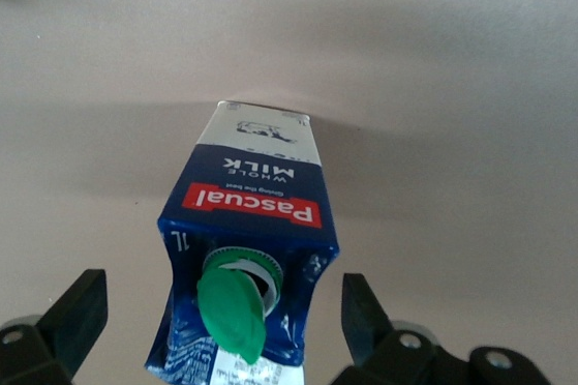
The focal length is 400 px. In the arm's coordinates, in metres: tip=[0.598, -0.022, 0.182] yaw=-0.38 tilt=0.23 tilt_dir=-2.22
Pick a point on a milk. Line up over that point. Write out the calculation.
Milk: at (253, 201)
Spot straight below the gripper: (225, 294)
Error right in the picture ≈ 0.011 m
Error up in the picture ≈ 0.034 m
Picture right, in the arm's axes = (cos(yaw), sin(yaw)) = (cos(-0.38), sin(-0.38)) = (0.929, -0.371)
Picture up, in the arm's axes = (-sin(yaw), cos(yaw)) = (0.371, 0.929)
Move = error right · picture right + error up · picture up = 0.011 · (0.929, -0.371) + 0.034 · (0.371, 0.929) = (0.023, 0.028) m
Goal = tip + move = (0.598, -0.022) + (0.023, 0.028) = (0.621, 0.006) m
Distance to move = √(0.023² + 0.028²) = 0.036 m
Already lined up (within 0.02 m)? 0.036 ≥ 0.02, so no
